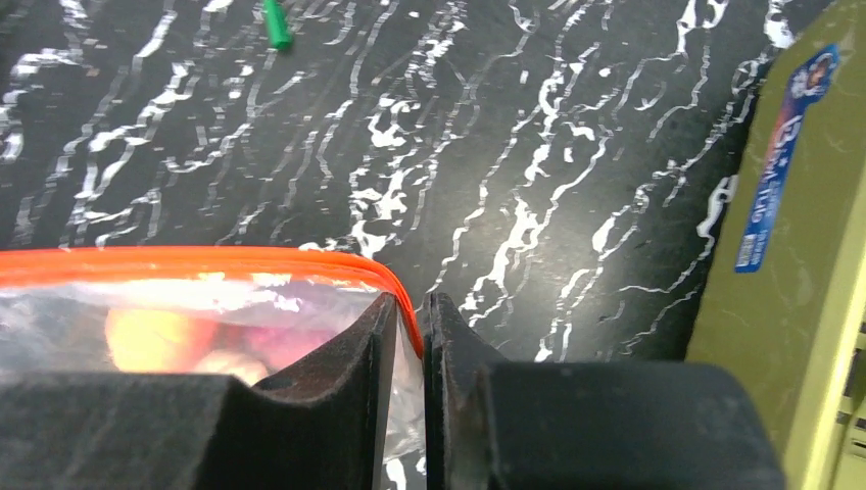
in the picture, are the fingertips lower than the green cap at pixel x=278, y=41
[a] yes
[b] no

a

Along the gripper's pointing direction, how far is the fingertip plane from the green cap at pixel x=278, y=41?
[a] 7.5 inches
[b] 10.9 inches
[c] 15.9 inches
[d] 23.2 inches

b

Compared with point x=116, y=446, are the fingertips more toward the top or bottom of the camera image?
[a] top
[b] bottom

a

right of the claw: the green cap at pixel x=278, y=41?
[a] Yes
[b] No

b

